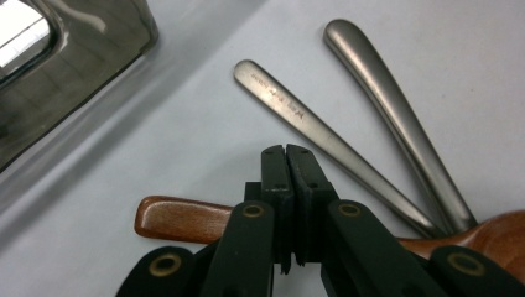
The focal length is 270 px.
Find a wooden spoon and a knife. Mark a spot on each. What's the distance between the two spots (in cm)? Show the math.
Wooden spoon: at (186, 220), depth ≈ 10.1 cm
Knife: at (322, 133), depth ≈ 11.6 cm
Offset across the image ≈ 6.4 cm
Depth offset = 11.6 - 10.1 = 1.5 cm
Total distance = √(offset across the image² + depth offset²) = √(6.4² + 1.5²) = 6.6 cm
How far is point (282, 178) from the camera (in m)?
0.08
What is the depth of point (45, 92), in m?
0.09
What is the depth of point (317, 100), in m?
0.12
